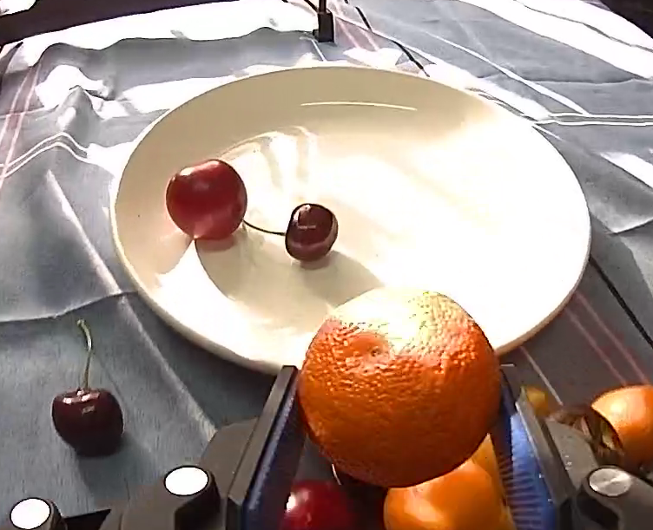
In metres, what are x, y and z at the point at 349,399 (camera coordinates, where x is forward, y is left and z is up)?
(0.100, -0.004, -0.026)

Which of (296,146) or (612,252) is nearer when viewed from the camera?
(612,252)

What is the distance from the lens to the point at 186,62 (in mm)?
455

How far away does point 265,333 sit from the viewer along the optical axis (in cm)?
23.3

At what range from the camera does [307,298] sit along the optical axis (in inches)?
10.00

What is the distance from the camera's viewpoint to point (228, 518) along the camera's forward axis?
7.5 cm

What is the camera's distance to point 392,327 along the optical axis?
10.7cm

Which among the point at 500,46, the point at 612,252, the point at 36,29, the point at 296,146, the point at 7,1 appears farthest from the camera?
the point at 7,1

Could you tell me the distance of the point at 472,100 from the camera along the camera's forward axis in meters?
0.34

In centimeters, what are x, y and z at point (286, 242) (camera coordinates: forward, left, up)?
(25.6, 1.9, 1.1)

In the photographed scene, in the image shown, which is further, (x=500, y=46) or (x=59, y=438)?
(x=500, y=46)

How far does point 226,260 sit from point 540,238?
0.17 m

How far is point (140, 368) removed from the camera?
0.742 feet

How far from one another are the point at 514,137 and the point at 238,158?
17.6 centimetres

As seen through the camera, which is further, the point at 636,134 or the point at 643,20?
the point at 643,20

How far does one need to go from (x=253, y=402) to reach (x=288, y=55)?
351 mm

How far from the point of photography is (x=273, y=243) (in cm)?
27.9

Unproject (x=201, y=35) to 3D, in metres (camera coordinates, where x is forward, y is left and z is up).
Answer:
(0.501, 0.134, 0.232)

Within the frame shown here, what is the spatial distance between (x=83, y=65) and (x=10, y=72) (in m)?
0.10

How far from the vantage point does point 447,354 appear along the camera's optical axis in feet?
0.34

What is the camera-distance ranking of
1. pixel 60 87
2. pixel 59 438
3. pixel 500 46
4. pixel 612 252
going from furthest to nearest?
pixel 500 46 → pixel 60 87 → pixel 612 252 → pixel 59 438

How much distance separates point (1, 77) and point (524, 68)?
52.1cm

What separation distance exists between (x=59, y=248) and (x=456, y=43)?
42.7 cm
